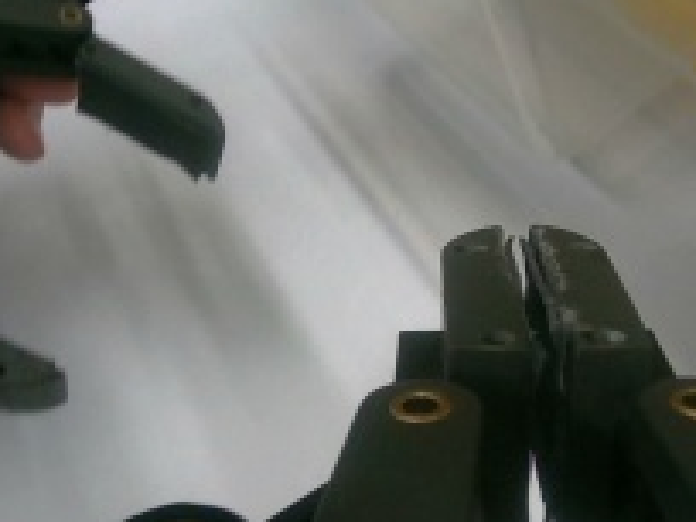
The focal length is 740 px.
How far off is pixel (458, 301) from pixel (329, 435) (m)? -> The distance is about 0.126 m.
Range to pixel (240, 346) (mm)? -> Pixel (240, 346) sits about 238 mm away.
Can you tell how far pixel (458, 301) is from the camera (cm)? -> Close to 9.1 cm.
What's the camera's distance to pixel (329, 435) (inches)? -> Around 8.2 in.
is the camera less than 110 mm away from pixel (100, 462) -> No.
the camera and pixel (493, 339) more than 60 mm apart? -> Yes.
